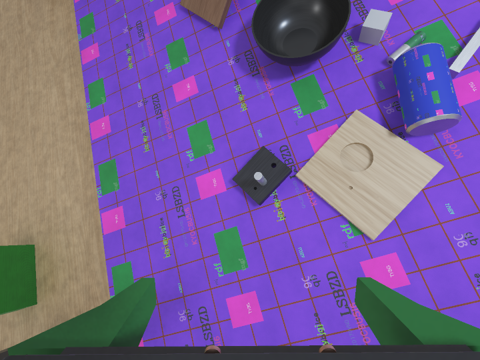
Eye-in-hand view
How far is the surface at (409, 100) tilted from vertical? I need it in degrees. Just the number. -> 29
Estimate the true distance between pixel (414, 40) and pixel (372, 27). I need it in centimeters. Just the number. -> 7
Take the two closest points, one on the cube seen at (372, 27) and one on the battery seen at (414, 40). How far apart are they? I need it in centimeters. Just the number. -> 3
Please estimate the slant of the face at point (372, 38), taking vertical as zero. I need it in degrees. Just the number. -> 0
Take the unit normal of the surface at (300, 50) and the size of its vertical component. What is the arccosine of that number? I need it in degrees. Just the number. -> 0
